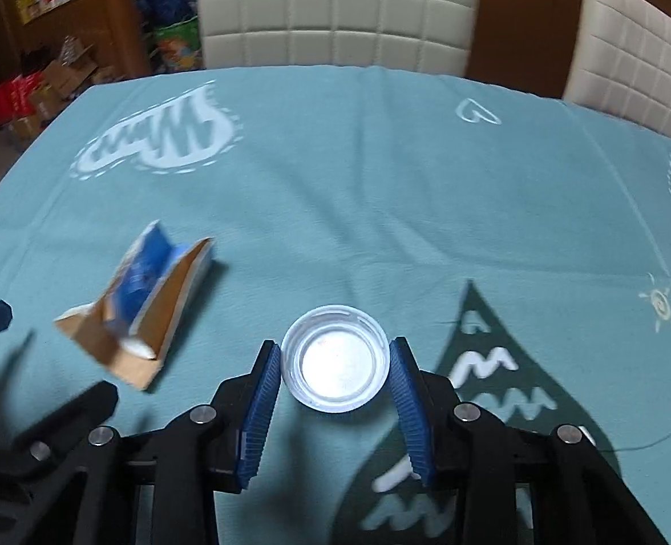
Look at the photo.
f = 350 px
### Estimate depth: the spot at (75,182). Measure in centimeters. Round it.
23 cm.

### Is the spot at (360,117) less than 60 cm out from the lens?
Yes.

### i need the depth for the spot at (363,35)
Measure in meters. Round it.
0.40 m.

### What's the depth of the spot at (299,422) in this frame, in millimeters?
139 mm.

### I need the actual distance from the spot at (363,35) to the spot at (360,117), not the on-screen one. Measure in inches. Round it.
10 in.

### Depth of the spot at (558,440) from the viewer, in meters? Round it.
0.06 m.

